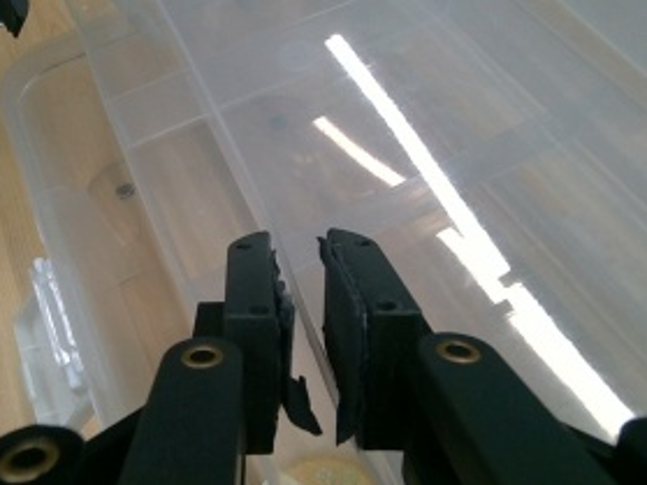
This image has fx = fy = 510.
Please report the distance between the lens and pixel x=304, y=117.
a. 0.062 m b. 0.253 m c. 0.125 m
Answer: b
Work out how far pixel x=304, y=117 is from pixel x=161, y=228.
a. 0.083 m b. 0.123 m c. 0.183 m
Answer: b
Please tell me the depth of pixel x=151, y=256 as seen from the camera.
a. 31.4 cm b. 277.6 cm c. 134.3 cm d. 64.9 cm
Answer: a
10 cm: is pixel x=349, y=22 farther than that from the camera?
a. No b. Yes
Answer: b
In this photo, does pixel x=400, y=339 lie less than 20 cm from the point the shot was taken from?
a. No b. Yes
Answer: b
